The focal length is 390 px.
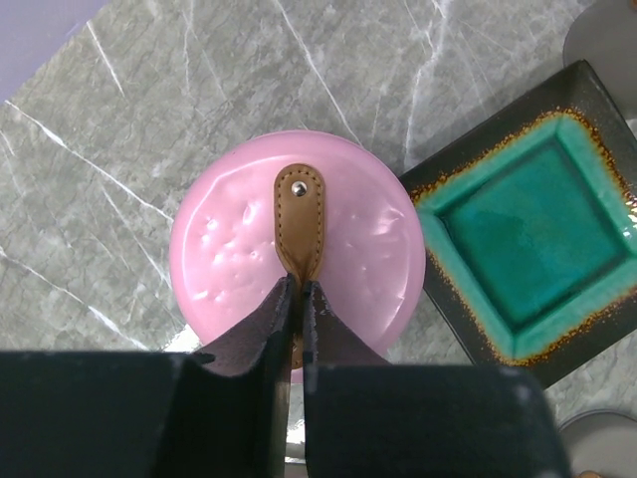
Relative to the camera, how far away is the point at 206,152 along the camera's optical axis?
12.65 inches

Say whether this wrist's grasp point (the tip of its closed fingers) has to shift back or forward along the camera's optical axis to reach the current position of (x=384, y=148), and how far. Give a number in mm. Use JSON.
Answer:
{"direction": "forward", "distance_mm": 178}

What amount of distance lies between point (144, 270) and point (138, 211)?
49 mm

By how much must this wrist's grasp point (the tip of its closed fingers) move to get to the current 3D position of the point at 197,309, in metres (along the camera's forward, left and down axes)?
(0.009, 0.043, 0.010)

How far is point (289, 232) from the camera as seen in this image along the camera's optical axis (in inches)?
6.01

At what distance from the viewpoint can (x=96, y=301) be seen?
0.319m

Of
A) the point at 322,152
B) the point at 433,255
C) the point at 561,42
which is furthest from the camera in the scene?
the point at 561,42

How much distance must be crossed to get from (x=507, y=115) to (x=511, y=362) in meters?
0.200

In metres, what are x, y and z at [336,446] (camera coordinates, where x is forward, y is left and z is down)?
(0.029, -0.001, 0.015)

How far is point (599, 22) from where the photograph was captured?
293 mm

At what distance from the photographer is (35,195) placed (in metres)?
0.316

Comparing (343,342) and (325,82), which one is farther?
(325,82)

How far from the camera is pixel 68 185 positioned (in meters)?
0.317

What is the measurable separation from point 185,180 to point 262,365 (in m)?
0.278

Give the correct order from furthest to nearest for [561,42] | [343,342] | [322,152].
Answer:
[561,42]
[322,152]
[343,342]

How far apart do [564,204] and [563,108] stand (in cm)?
7.8

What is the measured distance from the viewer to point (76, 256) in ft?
1.044

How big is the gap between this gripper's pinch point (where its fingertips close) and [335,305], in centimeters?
2.1

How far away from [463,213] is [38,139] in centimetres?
35.3

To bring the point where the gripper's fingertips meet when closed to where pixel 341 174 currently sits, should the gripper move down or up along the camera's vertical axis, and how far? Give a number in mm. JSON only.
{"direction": "up", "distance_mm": 44}

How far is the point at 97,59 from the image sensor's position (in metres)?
0.317

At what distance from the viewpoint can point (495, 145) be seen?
12.25 inches

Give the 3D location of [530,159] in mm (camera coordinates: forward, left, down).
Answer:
(318, -175, -67)

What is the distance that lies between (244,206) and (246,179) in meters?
0.011

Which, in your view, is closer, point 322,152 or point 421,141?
point 322,152

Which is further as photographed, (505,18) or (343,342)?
(505,18)

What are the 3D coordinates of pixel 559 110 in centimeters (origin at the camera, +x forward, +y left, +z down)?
(31.2, -19.6, -10.6)
